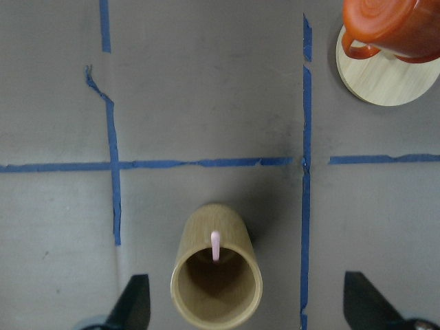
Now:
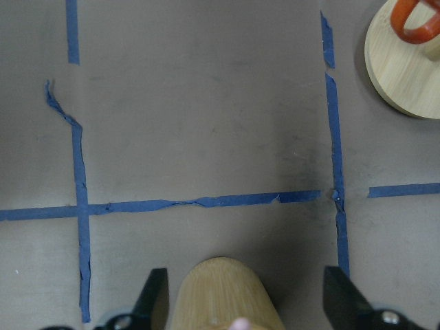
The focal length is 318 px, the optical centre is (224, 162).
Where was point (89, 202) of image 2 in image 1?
[120, 159]
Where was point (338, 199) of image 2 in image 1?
[305, 164]
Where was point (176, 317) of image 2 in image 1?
[183, 239]
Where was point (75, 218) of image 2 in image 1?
[110, 171]
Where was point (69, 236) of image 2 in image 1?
[105, 184]
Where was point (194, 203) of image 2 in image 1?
[197, 163]
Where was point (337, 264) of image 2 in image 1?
[300, 212]
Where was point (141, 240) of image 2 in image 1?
[157, 189]
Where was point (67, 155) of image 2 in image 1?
[102, 124]
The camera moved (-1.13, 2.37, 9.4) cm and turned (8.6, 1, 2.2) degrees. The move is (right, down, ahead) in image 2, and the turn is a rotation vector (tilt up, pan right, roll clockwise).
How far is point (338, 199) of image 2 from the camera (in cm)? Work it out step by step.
Same point in image 1: (305, 164)
Lens distortion: small
Corrected for the turn = (305, 164) rotated by (-8.6, -1, -2.2) degrees = (301, 209)
Shift in x = 301 - 338 = -37 px
Pixels from centre = 301 - 224 = 77 px
Depth = (focal length * move right - pixels from centre * move ahead) / shift = (318 * (-1.13) - 77 * 9.4) / (-37) = (-359.34 - 723.8) / (-37) = -1083.14 / (-37) = 29.3 cm
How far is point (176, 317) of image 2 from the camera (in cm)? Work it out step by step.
Same point in image 1: (183, 239)
Lens distortion: small
Corrected for the turn = (183, 239) rotated by (-8.6, -1, -2.2) degrees = (179, 294)
Shift in y = 294 - 317 = -23 px
Pixels from centre = 294 - 162 = 132 px
Depth = (focal length * move down - pixels from centre * move ahead) / shift = (318 * 2.37 - 132 * 9.4) / (-23) = (753.66 - 1240.8) / (-23) = -487.14 / (-23) = 21.2 cm
